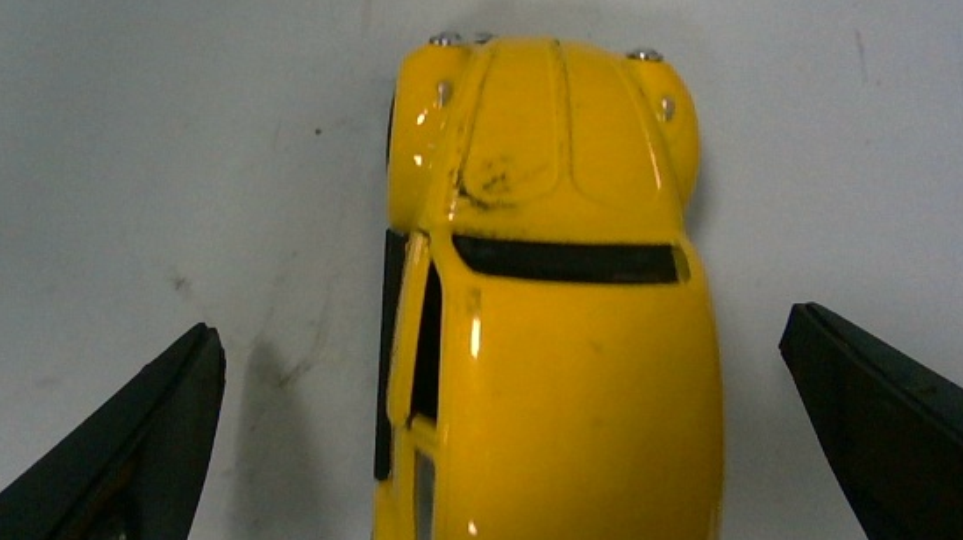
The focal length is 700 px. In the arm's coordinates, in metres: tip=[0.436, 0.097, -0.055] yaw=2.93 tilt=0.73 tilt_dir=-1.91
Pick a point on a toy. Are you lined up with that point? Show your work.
Toy: pixel (548, 437)
Spot straight below the gripper: (472, 329)
Offset right in the picture ≈ 0.005 m
Offset up in the picture ≈ -0.012 m
Picture right, in the arm's axes = (cos(yaw), sin(yaw)) = (cos(2.93), sin(2.93)) = (-0.978, 0.210)
Picture up, in the arm's axes = (-sin(yaw), cos(yaw)) = (-0.210, -0.978)
Move = offset right × picture right + offset up × picture up = 0.005 × (-0.978, 0.210) + (-0.012) × (-0.210, -0.978) = (-0.002, 0.013) m
New position = tip + move = (0.436, 0.097) + (-0.002, 0.013) = (0.434, 0.110) m
Distance to move = √((-0.002)² + 0.013²) = 0.013 m
Lined up (within 0.02 m)? 0.013 < 0.02, so yes
